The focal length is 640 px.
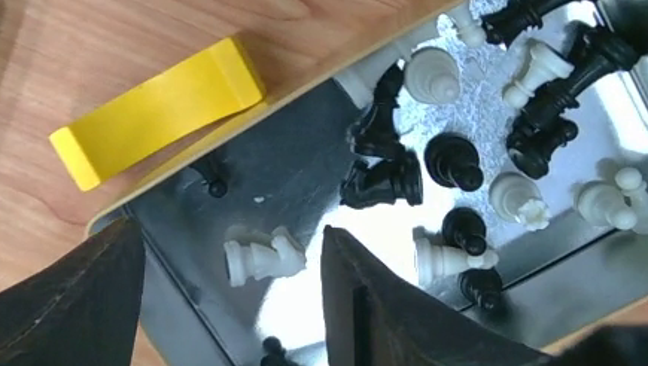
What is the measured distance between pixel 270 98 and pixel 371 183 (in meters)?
0.051

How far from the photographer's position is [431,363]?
0.067 m

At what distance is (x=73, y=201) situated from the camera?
251 mm

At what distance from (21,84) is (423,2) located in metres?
0.156

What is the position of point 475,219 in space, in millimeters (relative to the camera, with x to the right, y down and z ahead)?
(57, 14, 253)

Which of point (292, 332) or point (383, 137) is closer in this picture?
point (383, 137)

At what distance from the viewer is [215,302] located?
263mm

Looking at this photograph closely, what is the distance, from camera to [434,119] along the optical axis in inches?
9.60

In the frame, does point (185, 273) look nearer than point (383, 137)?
No

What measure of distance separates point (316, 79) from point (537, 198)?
10.2cm

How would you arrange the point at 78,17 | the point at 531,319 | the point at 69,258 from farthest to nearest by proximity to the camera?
the point at 531,319 > the point at 78,17 > the point at 69,258

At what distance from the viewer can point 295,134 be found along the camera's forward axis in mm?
244

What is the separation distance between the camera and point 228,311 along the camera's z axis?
26.4cm

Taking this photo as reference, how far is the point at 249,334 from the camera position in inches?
10.51

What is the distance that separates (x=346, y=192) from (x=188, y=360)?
0.087 meters

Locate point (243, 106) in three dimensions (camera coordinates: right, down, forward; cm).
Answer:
(-2.8, -2.6, 21.8)

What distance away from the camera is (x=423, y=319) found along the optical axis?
0.090m

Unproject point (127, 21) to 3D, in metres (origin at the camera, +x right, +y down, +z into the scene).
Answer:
(-0.074, -0.061, 0.232)

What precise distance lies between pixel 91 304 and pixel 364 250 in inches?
2.03

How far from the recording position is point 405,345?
0.255 feet

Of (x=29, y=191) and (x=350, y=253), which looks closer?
(x=350, y=253)

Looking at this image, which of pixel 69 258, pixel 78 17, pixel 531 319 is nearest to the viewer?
pixel 69 258

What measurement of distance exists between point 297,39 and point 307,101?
2.4 cm
